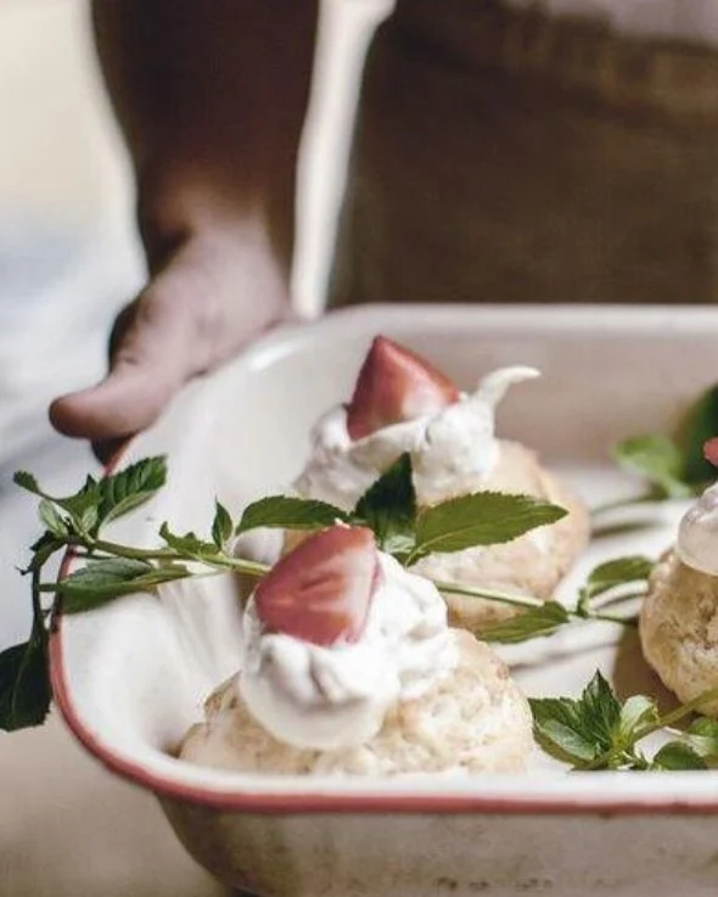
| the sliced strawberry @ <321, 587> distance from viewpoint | 54.6 centimeters. |
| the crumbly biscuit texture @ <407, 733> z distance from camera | 54.6 centimeters. |
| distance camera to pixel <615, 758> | 56.1 centimeters. |
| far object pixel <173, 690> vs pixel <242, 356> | Pixel <242, 356>. |
